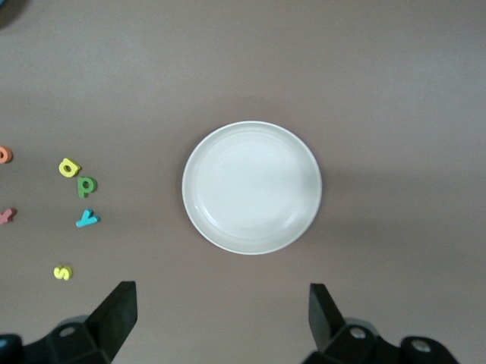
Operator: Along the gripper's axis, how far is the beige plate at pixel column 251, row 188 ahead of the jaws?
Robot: 0.281m
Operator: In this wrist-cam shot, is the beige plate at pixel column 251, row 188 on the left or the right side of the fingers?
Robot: Right
